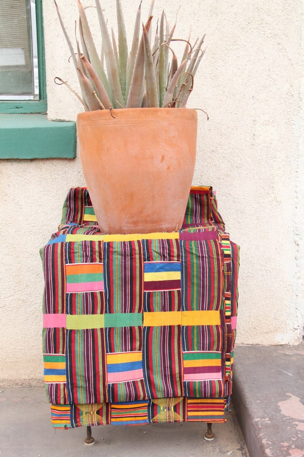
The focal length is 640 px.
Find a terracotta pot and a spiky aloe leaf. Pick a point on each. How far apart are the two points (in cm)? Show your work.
Terracotta pot: pixel (138, 166), depth: about 164.0 cm
Spiky aloe leaf: pixel (162, 62), depth: about 168.1 cm
Gap across the image: about 28.5 cm
Depth gap = 168.1 - 164.0 = 4.1 cm
Total distance = sqrt(gap across the image^2 + depth gap^2) = sqrt(28.5^2 + 4.1^2) = 28.8 cm
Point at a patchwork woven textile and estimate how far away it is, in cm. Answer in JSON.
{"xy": [139, 318], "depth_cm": 163.3}
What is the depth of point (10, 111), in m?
2.15
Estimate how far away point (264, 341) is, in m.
2.10
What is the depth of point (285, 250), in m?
2.07
